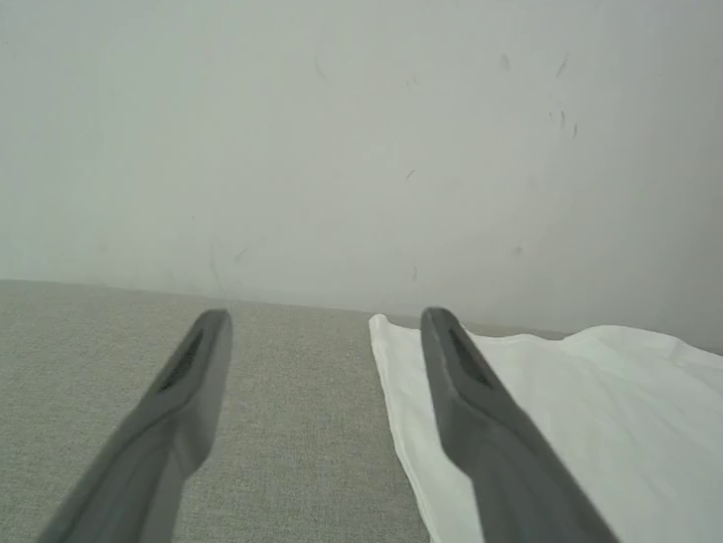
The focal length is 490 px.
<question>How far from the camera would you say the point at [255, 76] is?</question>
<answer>21 inches.</answer>
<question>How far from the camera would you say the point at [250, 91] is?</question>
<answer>21 inches.</answer>
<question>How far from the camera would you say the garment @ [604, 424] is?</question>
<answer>14 inches.</answer>
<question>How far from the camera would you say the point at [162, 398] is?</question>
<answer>3 inches.</answer>
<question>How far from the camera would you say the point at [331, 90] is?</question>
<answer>21 inches.</answer>
